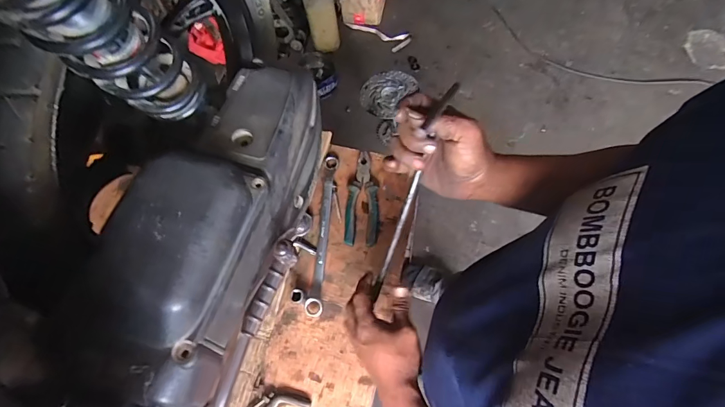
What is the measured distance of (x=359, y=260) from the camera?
66.4 cm

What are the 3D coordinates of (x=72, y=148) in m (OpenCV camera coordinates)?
(-0.317, -0.060, 0.428)

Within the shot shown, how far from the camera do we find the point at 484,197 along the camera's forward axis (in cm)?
43.2

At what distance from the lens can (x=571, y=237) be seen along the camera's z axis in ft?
0.90

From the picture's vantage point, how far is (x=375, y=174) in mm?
727

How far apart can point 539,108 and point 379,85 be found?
72.6 centimetres

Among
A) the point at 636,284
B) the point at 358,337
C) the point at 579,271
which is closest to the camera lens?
the point at 636,284

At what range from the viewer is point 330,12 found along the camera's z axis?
5.258 feet

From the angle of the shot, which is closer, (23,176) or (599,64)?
(23,176)

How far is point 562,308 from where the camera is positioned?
0.867 feet

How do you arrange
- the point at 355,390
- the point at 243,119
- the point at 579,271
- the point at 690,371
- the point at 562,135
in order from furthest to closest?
the point at 562,135 → the point at 355,390 → the point at 243,119 → the point at 579,271 → the point at 690,371

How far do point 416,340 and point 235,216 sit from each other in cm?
27.7

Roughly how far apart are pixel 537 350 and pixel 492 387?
0.180ft

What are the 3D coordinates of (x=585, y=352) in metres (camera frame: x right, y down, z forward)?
(0.127, 0.084, 0.221)

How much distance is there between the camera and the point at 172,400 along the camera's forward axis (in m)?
0.26

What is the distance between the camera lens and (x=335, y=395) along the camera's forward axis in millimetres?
585

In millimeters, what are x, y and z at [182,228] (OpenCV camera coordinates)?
(-123, 17, 267)

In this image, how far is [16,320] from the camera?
263mm

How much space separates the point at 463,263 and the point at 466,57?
93.4 centimetres

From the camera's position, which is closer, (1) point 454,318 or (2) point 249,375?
(1) point 454,318

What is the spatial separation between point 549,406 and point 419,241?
3.808ft

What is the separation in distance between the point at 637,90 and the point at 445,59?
80.5 centimetres

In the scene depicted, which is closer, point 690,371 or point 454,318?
point 690,371
